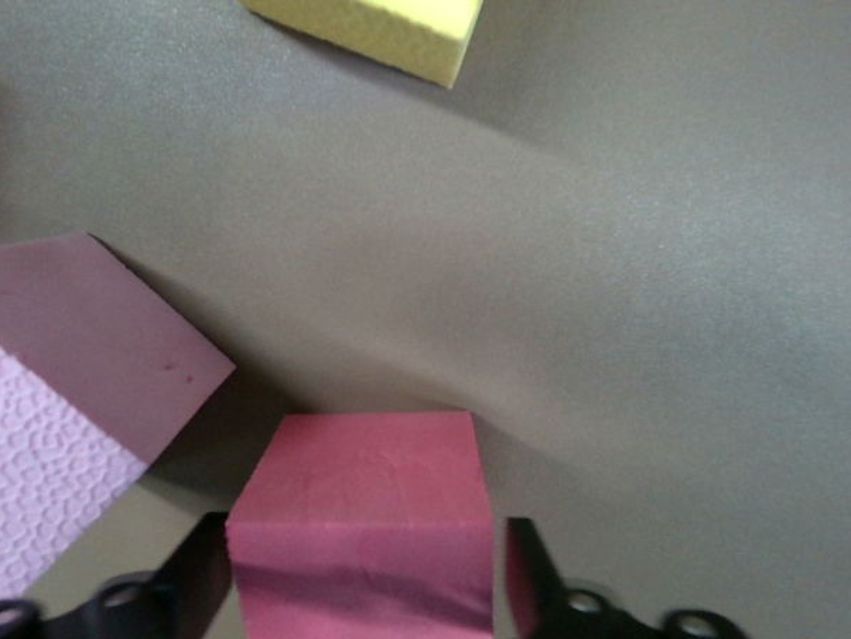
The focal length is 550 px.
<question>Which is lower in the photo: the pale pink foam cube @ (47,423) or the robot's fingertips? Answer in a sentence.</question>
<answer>The robot's fingertips are lower in the photo.</answer>
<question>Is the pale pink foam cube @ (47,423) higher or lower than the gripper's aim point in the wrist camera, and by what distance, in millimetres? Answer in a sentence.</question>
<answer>The vertical component of the pale pink foam cube @ (47,423)'s offset from the gripper axis, in the wrist image, is 51 mm up.</answer>
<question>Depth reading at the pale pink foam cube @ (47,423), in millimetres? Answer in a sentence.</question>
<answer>The pale pink foam cube @ (47,423) sits 112 mm from the camera.</answer>
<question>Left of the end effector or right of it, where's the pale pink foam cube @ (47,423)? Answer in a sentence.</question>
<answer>To grasp the pale pink foam cube @ (47,423), the jaws have to slide left.</answer>
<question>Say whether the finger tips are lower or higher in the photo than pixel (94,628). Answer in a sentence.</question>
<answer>The finger tips are higher in the photo.</answer>
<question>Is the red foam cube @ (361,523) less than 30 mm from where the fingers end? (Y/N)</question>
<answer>N</answer>
